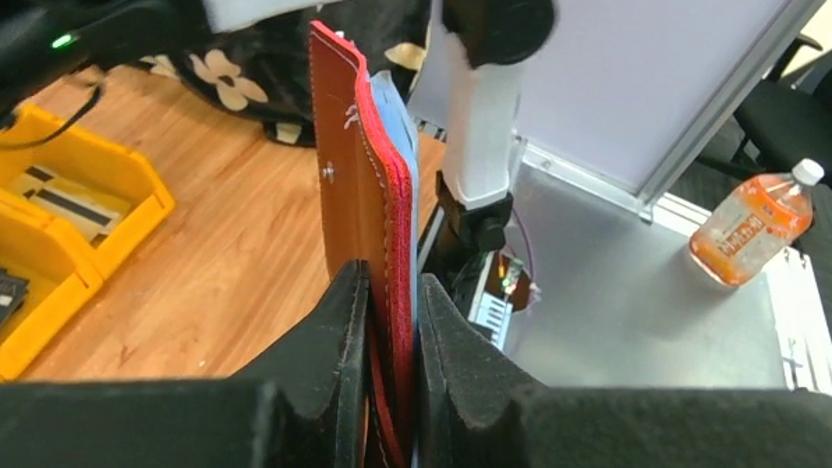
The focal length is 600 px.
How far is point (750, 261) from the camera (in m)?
0.83
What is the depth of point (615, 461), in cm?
3.2
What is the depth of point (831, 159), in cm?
209.0
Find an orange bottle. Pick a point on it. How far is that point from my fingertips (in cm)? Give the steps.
Where the fingertips would meet: pixel (396, 277), depth ≈ 14.9 cm
Orange bottle: pixel (760, 217), depth ≈ 78.7 cm
Ahead = object depth − fingertip depth = 78.7 − 14.9 = 63.8 cm
Right of the fingertips ≈ 47.6 cm
Down from the fingertips ≈ 0.2 cm
Distance = √(ahead² + right² + down²) = √(63.8² + 47.6² + 0.2²) = 79.6 cm
